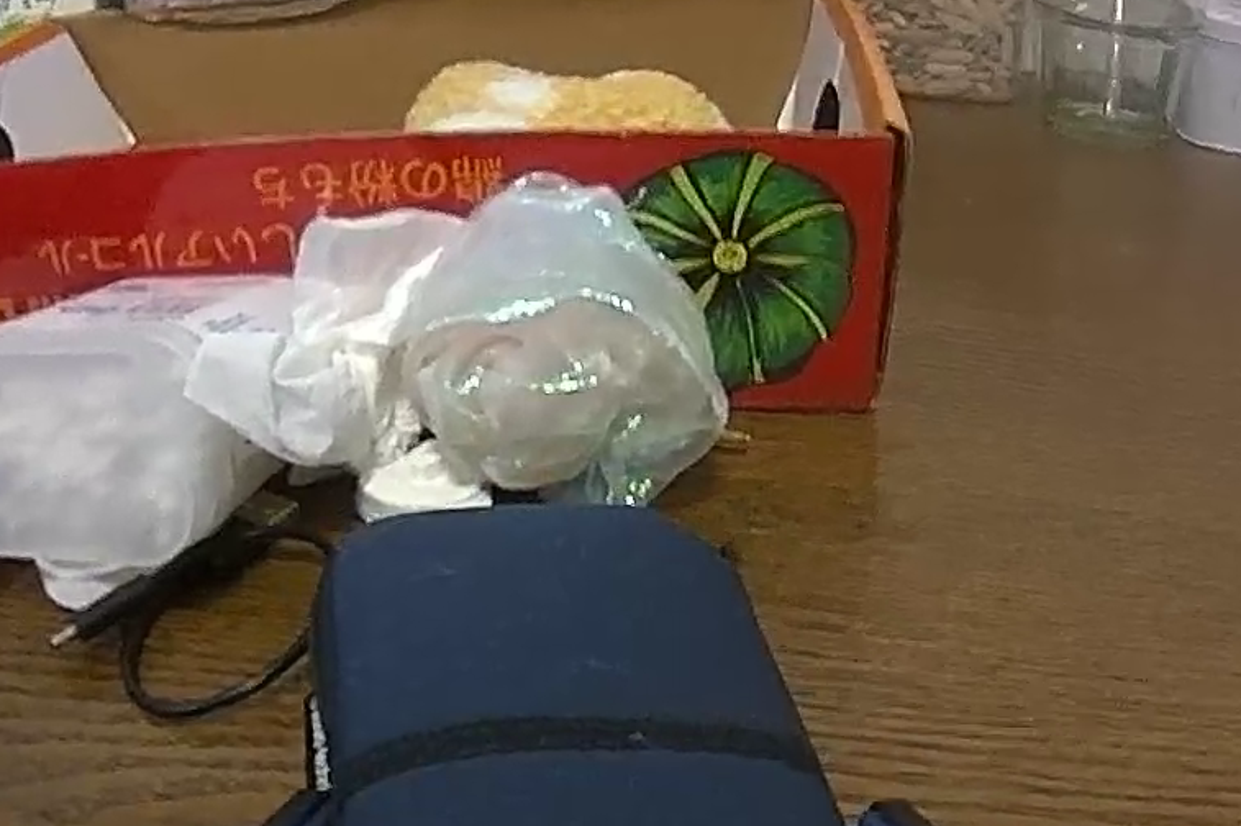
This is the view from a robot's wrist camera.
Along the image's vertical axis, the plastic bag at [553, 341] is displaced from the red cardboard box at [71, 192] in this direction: down.
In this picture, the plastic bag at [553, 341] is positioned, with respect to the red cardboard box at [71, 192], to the right.
